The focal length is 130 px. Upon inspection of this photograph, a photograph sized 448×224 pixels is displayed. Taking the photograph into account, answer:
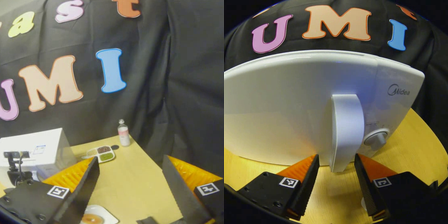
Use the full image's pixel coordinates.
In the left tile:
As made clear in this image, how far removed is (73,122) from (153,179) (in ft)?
1.989

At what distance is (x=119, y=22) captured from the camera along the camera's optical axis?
67.3cm

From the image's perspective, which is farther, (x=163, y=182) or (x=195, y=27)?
(x=195, y=27)

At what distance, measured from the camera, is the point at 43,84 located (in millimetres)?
691

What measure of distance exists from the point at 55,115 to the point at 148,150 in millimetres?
820

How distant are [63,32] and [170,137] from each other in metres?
1.181

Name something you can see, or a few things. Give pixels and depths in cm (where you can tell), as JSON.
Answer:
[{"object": "oven", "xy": [32, 152], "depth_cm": 41.1}, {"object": "divided tray", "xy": [100, 153], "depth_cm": 73.7}, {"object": "small bottle", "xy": [123, 133], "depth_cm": 73.6}, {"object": "white plate", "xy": [108, 219]}]

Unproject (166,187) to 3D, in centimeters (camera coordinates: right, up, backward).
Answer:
(20.7, -35.8, -40.2)

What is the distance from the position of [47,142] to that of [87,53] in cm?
59.8

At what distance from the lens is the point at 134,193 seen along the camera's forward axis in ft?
1.373

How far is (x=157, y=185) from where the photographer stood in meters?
0.431

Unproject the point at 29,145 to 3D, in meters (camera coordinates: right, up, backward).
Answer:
(-0.370, -0.168, -0.463)

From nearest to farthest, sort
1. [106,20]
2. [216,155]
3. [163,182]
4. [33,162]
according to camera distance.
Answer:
[33,162] → [163,182] → [216,155] → [106,20]

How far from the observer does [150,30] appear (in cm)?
70.2

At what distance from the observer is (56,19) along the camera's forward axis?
57.4 centimetres

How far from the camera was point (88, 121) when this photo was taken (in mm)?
844

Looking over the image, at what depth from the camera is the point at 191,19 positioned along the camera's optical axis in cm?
48.0

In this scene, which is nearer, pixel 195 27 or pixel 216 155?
pixel 195 27
